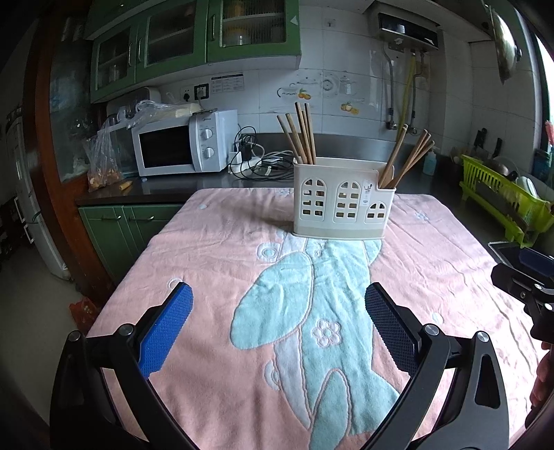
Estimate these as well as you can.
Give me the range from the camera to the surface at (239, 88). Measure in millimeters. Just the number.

941

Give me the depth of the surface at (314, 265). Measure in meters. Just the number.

0.345

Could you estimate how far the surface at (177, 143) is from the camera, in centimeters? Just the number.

75.6

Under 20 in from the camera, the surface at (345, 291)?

Yes

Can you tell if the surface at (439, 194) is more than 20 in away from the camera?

Yes

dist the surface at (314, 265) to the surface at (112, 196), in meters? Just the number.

0.875

